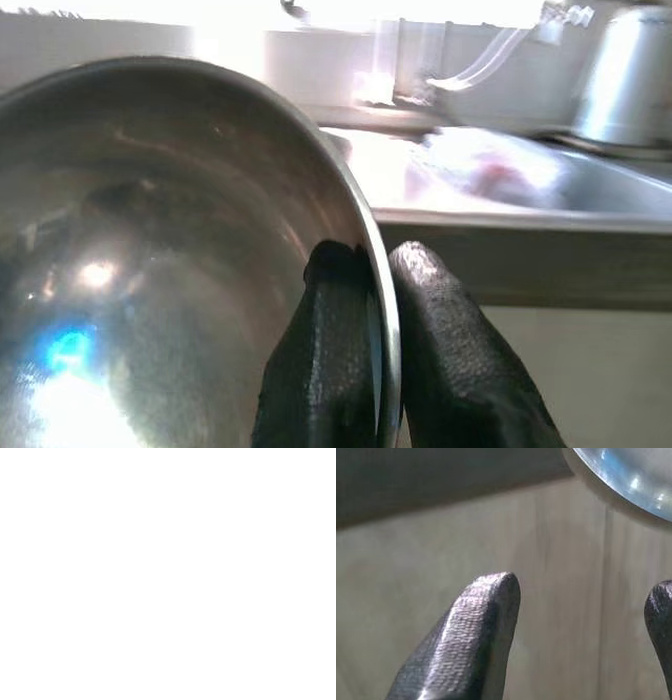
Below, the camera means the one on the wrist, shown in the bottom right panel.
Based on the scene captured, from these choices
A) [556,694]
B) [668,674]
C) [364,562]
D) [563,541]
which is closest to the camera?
[668,674]

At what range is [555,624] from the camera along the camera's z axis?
630mm

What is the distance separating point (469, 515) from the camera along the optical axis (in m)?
0.464

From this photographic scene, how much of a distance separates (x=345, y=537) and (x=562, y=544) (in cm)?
27.6

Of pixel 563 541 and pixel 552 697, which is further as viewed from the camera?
pixel 552 697

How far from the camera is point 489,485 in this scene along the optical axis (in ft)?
1.432

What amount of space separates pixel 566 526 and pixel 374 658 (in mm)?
310

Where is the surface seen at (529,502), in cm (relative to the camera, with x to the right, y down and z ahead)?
(3.3, -9.2, 48.4)

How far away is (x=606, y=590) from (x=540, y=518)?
20.9 centimetres

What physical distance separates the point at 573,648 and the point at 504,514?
0.317 m

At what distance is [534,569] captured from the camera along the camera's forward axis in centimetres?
54.9

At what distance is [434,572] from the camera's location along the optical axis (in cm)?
48.9

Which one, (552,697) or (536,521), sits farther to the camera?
(552,697)

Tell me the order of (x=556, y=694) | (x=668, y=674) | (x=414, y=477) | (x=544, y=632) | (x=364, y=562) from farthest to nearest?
(x=556, y=694) → (x=544, y=632) → (x=364, y=562) → (x=414, y=477) → (x=668, y=674)

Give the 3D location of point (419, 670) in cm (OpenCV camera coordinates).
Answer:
(-1.3, 1.6, 6.5)

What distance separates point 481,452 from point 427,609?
21.8cm

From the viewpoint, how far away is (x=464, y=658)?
0.064 m

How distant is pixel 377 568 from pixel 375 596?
0.039 m

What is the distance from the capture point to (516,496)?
0.473m

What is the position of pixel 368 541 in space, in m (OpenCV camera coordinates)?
(-0.146, -0.036, 0.439)

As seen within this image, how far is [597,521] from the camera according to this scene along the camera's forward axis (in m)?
0.543

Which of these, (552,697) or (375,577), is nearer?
(375,577)

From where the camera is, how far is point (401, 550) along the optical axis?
459 mm
